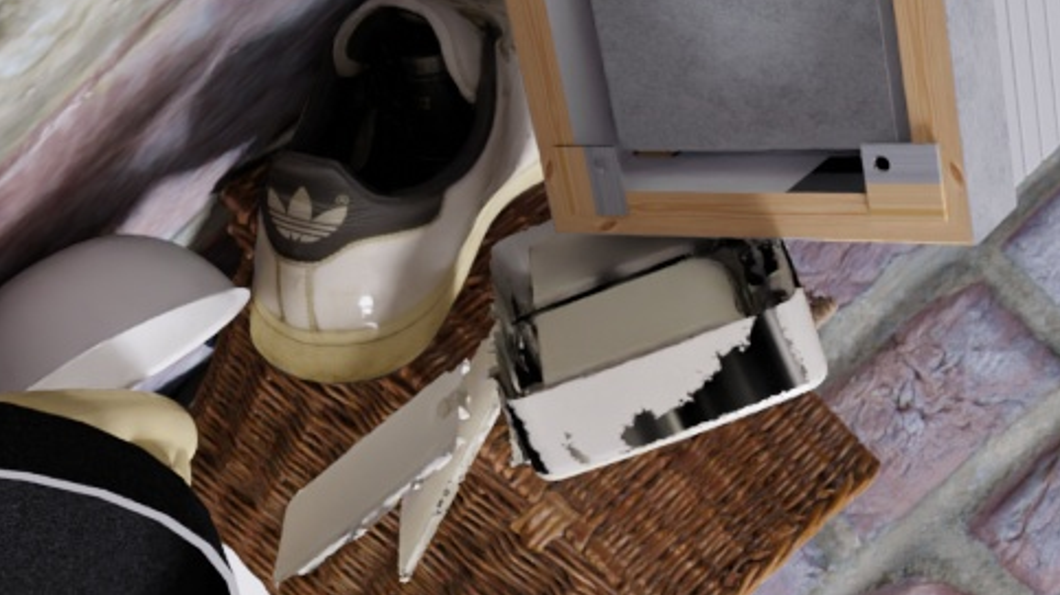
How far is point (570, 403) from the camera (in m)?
0.61
